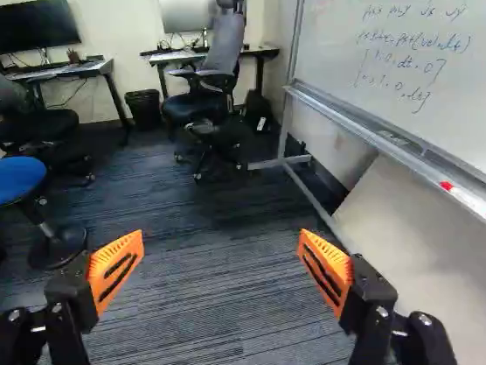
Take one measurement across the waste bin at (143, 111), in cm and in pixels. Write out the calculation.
True size ≈ 43.7 cm
Edges: (141, 91), (146, 130)
Apparent size = √((146 - 141)² + (130 - 91)²) = 39 px
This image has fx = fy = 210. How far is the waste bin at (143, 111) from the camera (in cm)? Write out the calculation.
Depth = focal length · true size / apparent size = 210 · 43.7 / 39 = 235.3 cm
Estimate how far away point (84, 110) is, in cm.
249.2
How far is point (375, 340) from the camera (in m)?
0.083
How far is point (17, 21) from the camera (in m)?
1.765
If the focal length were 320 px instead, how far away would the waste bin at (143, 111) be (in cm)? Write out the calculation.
Depth = focal length · true size / apparent size = 320 · 43.7 / 39 = 358.6 cm
